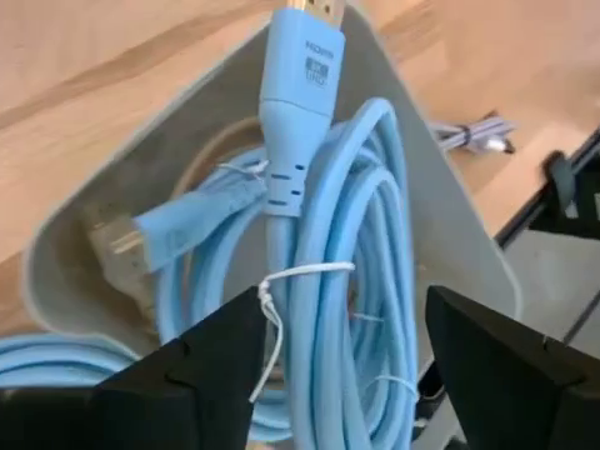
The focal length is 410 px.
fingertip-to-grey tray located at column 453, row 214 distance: 11cm
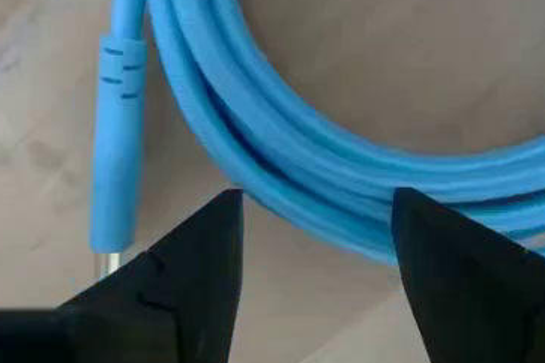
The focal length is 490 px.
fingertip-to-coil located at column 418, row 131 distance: 3cm
